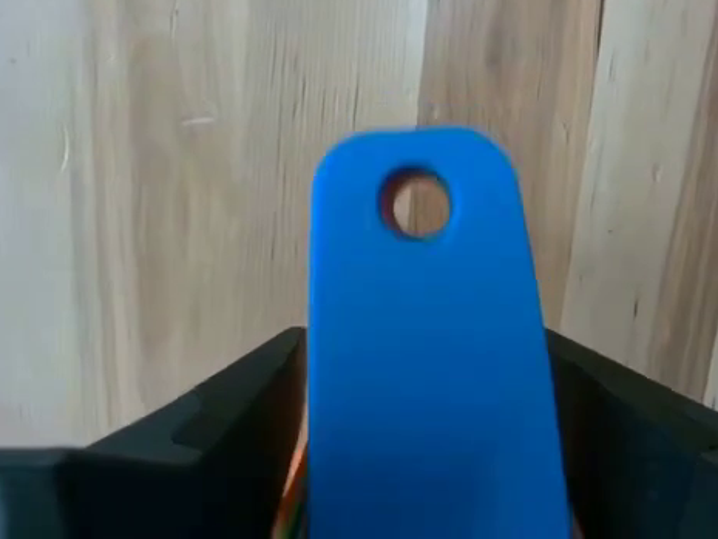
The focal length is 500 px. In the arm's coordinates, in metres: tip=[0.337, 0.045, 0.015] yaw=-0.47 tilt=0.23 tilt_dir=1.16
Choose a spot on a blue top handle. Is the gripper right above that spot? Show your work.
Blue top handle: pixel (422, 371)
Going straight down, the gripper lands at: (424, 352)
Error right in the picture ≈ -0.003 m
Error up in the picture ≈ 0.008 m, ignoring height (the point only appears below the landing spot because of the viewpoint)
Picture right, in the arm's axes = (cos(yaw), sin(yaw)) = (cos(-0.47), sin(-0.47)) = (0.892, -0.453)
Picture up, in the arm's axes = (-sin(yaw), cos(yaw)) = (0.453, 0.892)
Move = error right · picture right + error up · picture up = -0.003 · (0.892, -0.453) + 0.008 · (0.453, 0.892) = (0.001, 0.008) m
Target = tip + move = (0.337, 0.045) + (0.001, 0.008) = (0.338, 0.053) m
Distance to move = √(0.001² + 0.008²) = 0.008 m
Lined up (within 0.02 m)? 0.008 < 0.02, so yes
